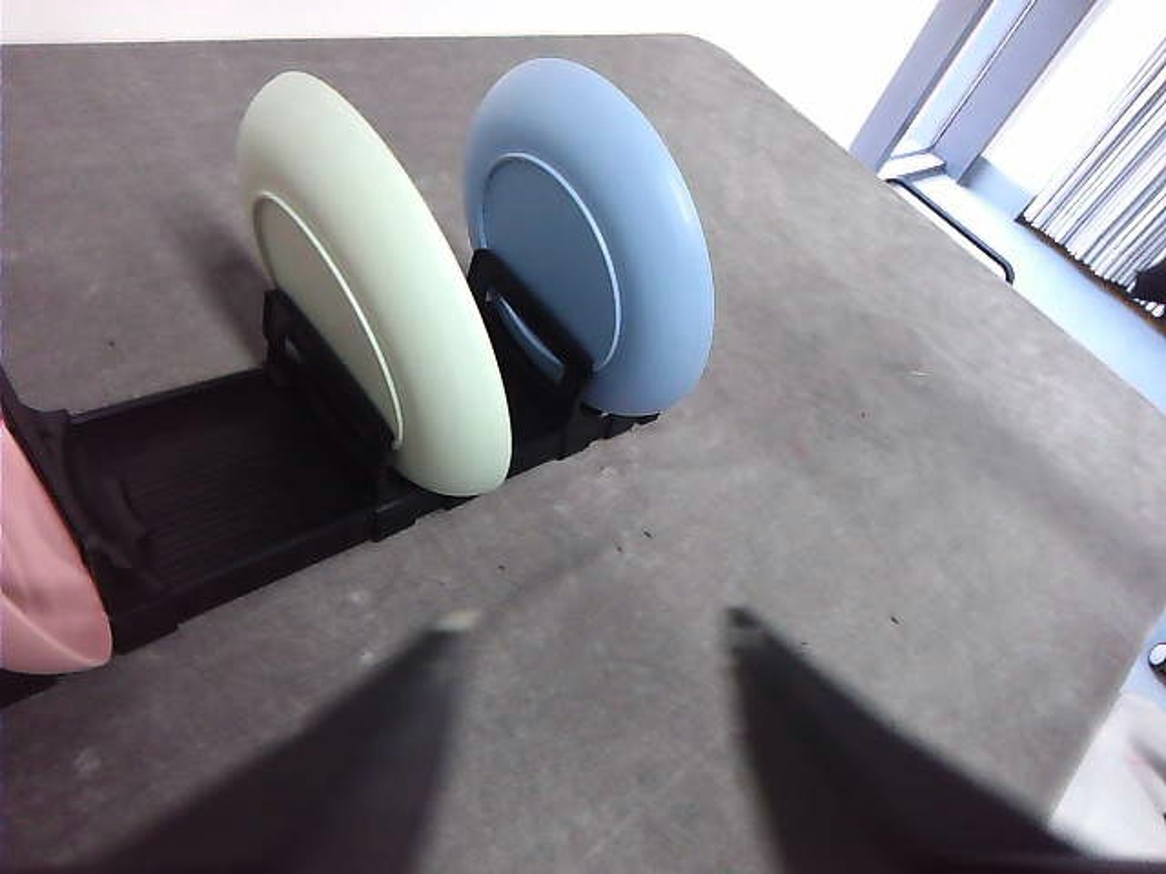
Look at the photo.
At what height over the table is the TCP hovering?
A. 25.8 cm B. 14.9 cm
A.

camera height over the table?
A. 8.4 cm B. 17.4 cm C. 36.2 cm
C.

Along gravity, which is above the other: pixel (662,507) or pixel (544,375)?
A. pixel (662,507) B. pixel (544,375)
B.

